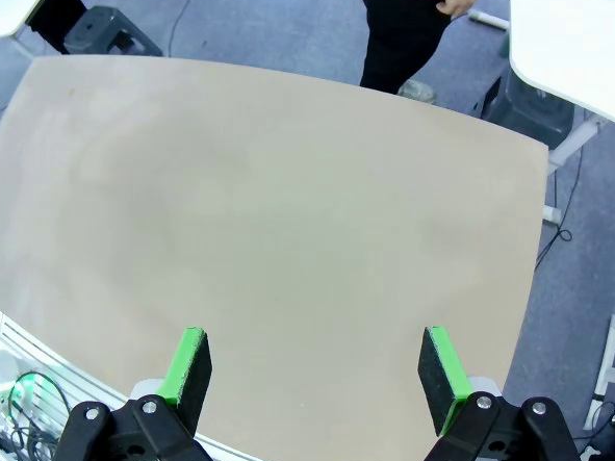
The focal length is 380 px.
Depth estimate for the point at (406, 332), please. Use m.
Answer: 0.497
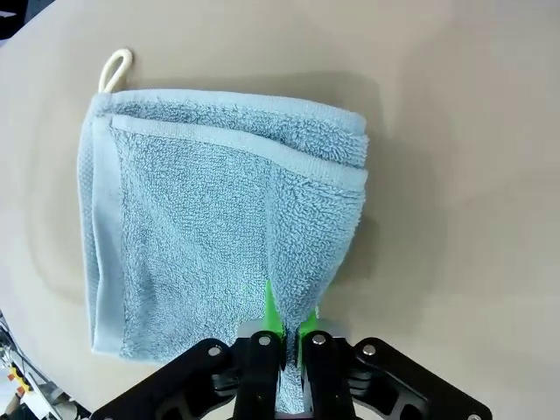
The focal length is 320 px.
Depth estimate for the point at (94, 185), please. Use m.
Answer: 0.168
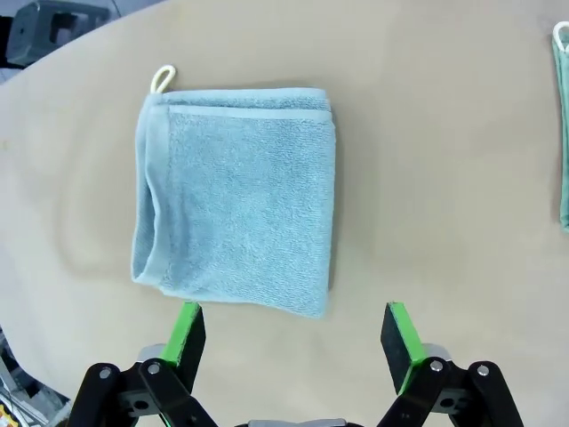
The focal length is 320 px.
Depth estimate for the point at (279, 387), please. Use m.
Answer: 0.329
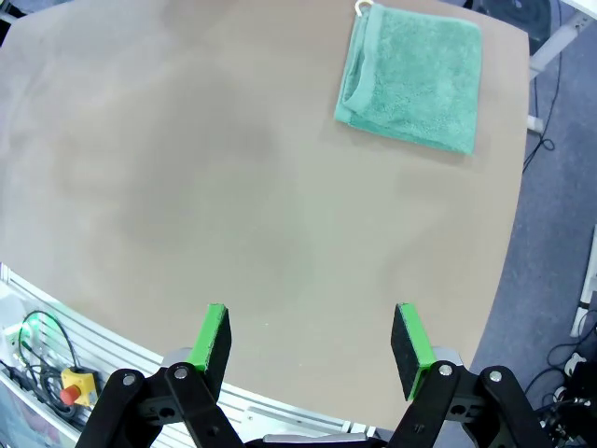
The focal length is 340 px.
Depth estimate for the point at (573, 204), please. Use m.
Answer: 1.122
